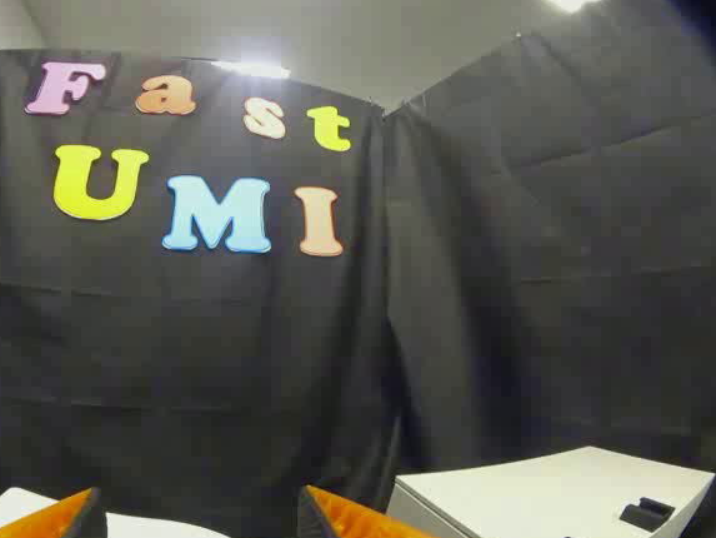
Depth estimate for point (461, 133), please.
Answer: 1496 millimeters.
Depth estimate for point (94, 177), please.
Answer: 1167 millimeters.
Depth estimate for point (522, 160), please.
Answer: 1263 millimeters.
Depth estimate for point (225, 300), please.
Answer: 1256 millimeters.
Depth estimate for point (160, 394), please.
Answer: 1037 millimeters.
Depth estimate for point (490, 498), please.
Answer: 405 millimeters.
